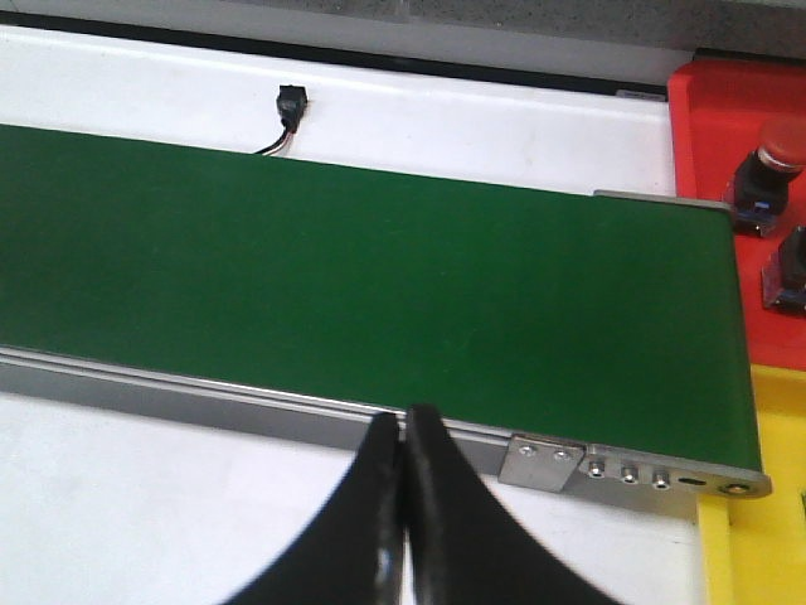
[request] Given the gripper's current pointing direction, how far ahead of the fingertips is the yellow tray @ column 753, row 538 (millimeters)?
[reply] 153 mm.
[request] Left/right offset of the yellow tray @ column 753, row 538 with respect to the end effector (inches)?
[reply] Right 7.1 in.
